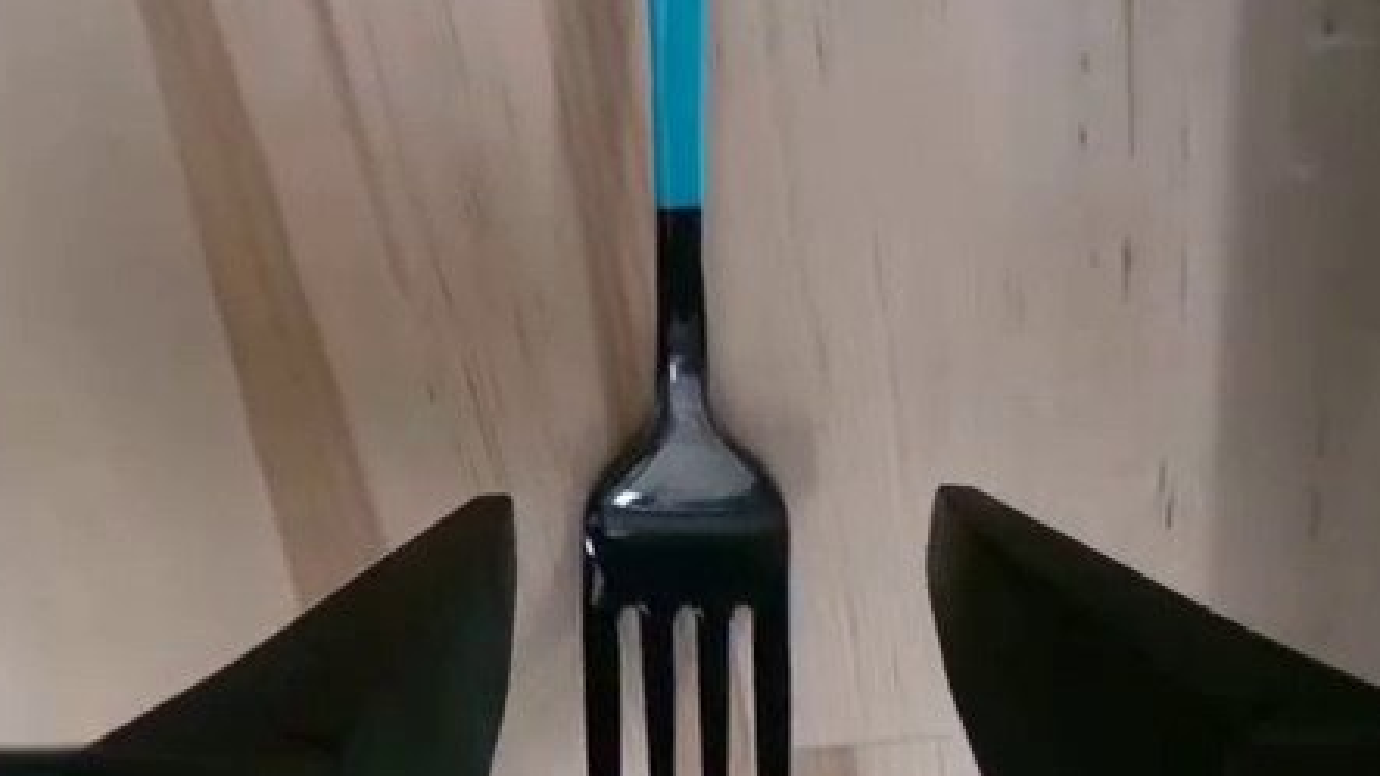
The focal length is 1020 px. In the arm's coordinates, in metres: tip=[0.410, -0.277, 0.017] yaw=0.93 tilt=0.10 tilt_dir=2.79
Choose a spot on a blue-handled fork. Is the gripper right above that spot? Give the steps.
Blue-handled fork: pixel (680, 512)
Spot straight below the gripper: (718, 496)
Offset right in the image: about -0.005 m
Offset up in the image: about -0.002 m
Image right, in the arm's axes = (cos(yaw), sin(yaw)) = (cos(0.93), sin(0.93)) = (0.598, 0.802)
Image up, in the arm's axes = (-sin(yaw), cos(yaw)) = (-0.802, 0.598)
Move = offset right * image right + offset up * image up = -0.005 * (0.598, 0.802) + (-0.002) * (-0.802, 0.598) = (-0.001, -0.005) m
Target = tip + move = (0.410, -0.277) + (-0.001, -0.005) = (0.409, -0.282) m
Distance to move = sqrt((-0.001)^2 + (-0.005)^2) = 0.005 m
Lined up (within 0.02 m)? 0.005 < 0.02, so yes
